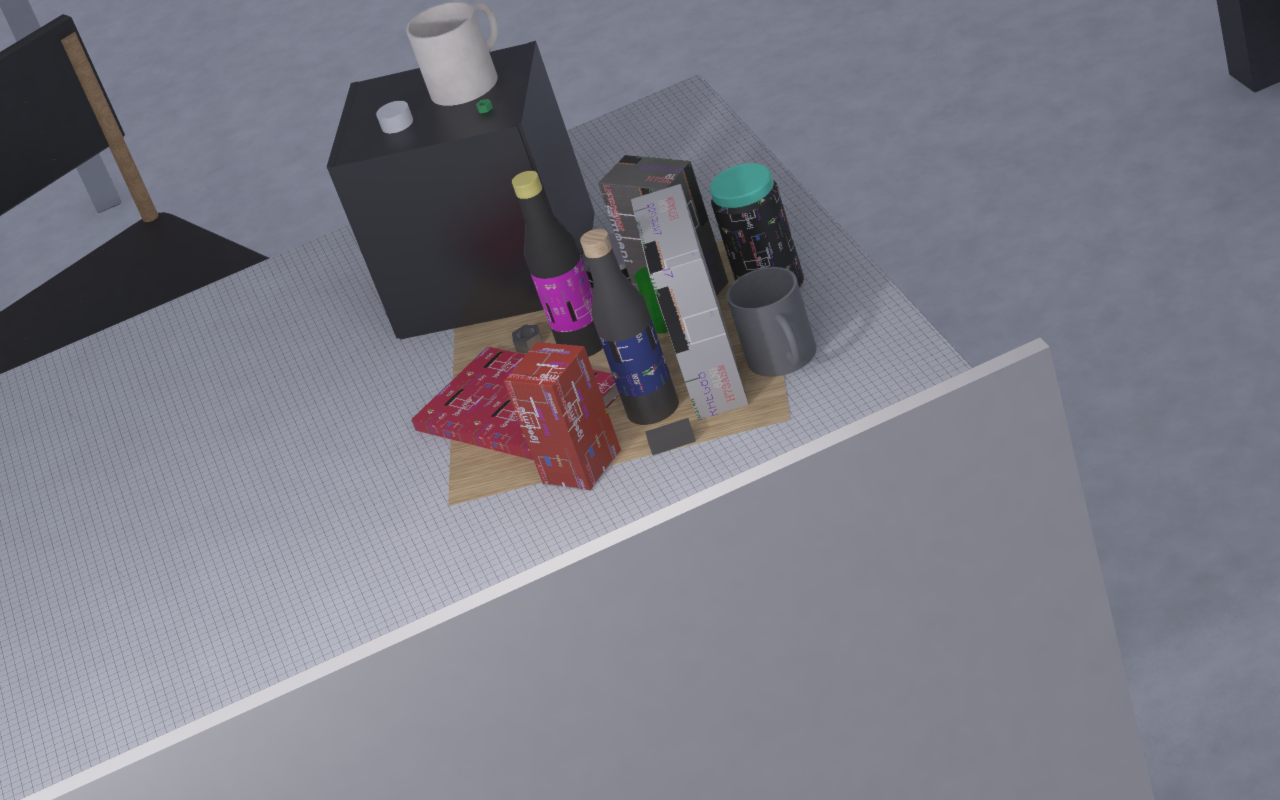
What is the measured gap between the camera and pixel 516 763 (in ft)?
8.336

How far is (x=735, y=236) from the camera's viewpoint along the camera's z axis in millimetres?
2919

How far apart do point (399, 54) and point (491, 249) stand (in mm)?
2793

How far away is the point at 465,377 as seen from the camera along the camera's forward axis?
2999mm

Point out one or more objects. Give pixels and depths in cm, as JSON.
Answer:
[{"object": "box", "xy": [688, 302], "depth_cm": 274.5}, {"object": "mug", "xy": [771, 321], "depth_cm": 281.4}]

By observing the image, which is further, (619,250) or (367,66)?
(367,66)

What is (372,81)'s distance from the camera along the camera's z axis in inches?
123.91

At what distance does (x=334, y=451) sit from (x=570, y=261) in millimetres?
352

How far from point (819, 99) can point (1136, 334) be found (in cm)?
111.2

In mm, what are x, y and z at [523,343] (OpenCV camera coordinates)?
(-136, -66, 3027)

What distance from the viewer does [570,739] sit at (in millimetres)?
2549

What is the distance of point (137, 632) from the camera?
280.8 centimetres

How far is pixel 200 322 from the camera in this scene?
10.851 ft

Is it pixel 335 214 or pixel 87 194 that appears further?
pixel 87 194

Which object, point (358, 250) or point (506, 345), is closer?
point (506, 345)

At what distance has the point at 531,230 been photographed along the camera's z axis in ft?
9.547

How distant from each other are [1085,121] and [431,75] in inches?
79.52

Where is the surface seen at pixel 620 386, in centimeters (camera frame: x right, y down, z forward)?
(-2.1, -1.5, 283.2)
